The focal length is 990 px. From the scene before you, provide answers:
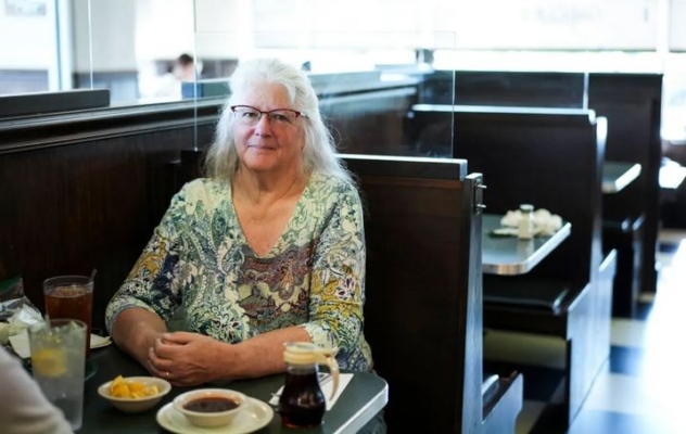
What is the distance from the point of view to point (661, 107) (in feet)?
17.5

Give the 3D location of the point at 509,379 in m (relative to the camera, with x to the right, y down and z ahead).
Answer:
(0.52, 0.51, 3.12)

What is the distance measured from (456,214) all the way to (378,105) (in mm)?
1450

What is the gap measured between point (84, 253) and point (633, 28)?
4.75 metres

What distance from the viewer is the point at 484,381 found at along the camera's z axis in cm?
297

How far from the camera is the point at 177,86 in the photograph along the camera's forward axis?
14.2ft

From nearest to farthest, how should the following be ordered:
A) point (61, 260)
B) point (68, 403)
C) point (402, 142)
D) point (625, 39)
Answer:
point (68, 403), point (61, 260), point (402, 142), point (625, 39)

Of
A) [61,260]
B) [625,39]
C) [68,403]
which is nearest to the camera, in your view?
[68,403]

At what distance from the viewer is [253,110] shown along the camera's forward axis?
238 cm

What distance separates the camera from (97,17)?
14.3ft

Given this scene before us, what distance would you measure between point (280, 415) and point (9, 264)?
91cm

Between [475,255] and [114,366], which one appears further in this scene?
[475,255]

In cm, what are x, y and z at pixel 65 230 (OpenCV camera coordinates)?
(-69, 3, 246)

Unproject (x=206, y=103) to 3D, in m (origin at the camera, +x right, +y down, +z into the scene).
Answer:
(-0.41, -0.34, 3.02)

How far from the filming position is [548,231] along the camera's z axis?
369 cm

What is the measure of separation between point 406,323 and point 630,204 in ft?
10.6

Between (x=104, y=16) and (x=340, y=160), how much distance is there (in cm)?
220

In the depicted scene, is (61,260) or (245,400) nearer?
(245,400)

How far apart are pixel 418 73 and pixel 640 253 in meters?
2.37

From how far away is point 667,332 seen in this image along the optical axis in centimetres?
491

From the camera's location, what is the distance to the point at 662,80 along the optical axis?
5.32 m

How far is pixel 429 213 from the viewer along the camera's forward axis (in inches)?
100

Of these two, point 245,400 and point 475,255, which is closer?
point 245,400
